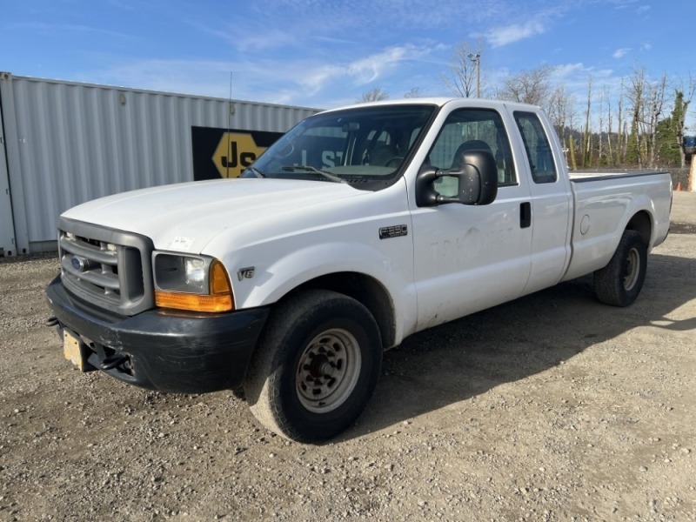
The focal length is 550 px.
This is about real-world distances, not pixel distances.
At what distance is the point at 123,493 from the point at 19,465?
67 centimetres

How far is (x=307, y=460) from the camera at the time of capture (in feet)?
9.57

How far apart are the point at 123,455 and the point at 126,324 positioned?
0.83m

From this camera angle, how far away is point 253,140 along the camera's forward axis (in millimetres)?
11055

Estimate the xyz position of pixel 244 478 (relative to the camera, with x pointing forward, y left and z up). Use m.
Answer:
(2.75, 0.51, -1.09)

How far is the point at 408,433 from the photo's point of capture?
318 centimetres

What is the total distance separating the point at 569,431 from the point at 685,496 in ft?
2.29

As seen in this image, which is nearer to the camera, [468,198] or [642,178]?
[468,198]

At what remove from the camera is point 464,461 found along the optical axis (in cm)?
290

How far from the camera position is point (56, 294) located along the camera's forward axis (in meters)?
3.28

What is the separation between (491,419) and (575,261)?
2.09m

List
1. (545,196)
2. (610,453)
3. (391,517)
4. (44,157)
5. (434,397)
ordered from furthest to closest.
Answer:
(44,157) > (545,196) > (434,397) > (610,453) > (391,517)

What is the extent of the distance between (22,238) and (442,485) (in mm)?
8493

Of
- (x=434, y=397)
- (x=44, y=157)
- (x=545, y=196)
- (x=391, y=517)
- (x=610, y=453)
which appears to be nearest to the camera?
(x=391, y=517)

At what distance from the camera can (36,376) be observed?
13.0 ft

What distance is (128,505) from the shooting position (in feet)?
8.34

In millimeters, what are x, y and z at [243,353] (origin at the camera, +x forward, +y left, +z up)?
(2617, 497, -440)

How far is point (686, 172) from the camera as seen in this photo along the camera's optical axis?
3194 centimetres

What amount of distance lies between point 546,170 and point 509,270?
1.01 m

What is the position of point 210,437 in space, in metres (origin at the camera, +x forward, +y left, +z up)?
(3.15, 0.78, -1.01)

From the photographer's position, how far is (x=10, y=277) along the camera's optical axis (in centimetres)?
727

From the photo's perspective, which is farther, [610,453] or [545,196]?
[545,196]

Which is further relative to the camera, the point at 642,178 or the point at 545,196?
the point at 642,178
